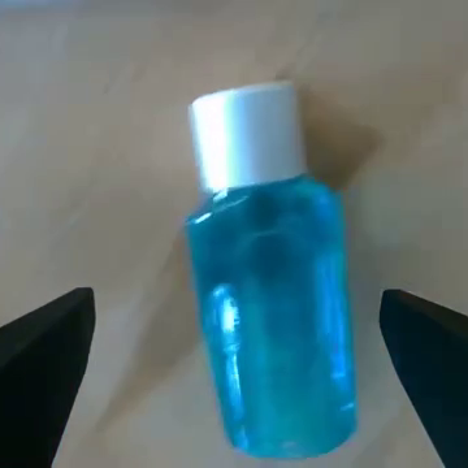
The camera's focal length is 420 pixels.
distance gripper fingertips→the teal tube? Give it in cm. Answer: approximately 1.8 cm
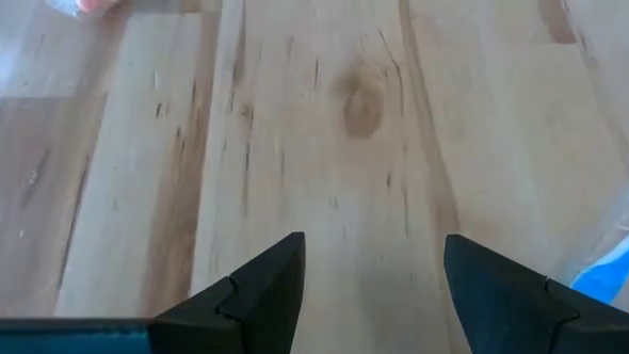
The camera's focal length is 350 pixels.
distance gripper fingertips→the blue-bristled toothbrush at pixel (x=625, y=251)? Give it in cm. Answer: approximately 8.4 cm
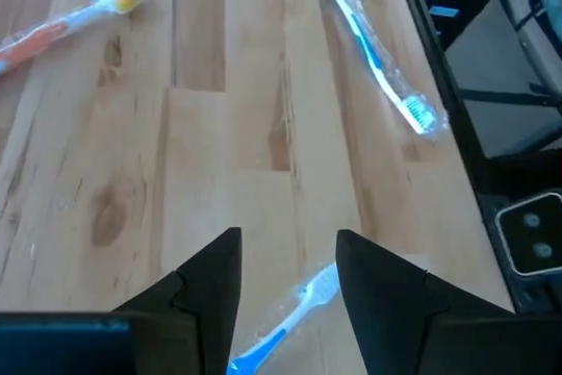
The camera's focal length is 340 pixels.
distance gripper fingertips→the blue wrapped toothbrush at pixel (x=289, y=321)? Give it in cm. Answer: approximately 7.7 cm
